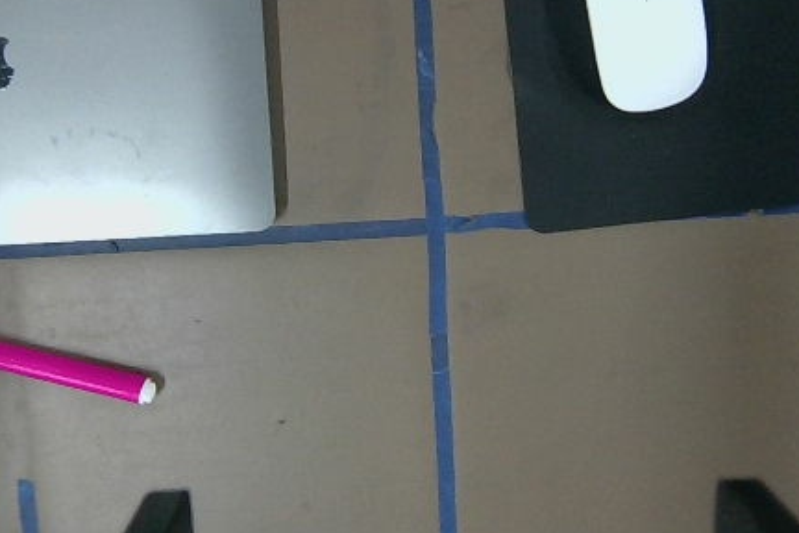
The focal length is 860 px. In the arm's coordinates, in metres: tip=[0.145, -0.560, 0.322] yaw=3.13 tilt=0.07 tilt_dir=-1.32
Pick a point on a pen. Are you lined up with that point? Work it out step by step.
Pen: at (4, 356)
Where the gripper would land: (419, 273)
Gap right in the image: about -0.237 m
Gap up in the image: about -0.042 m
Image right, in the arm's axes = (cos(yaw), sin(yaw)) = (cos(3.13), sin(3.13)) = (-1.000, 0.012)
Image up, in the arm's axes = (-sin(yaw), cos(yaw)) = (-0.012, -1.000)
Move = gap right * image right + gap up * image up = -0.237 * (-1.000, 0.012) + (-0.042) * (-0.012, -1.000) = (0.238, 0.039) m
Target = tip + move = (0.145, -0.560) + (0.238, 0.039) = (0.383, -0.521) m
Length of the move = sqrt(0.238^2 + 0.039^2) = 0.241 m
Lined up (within 0.02 m)? 0.241 >= 0.02, so no
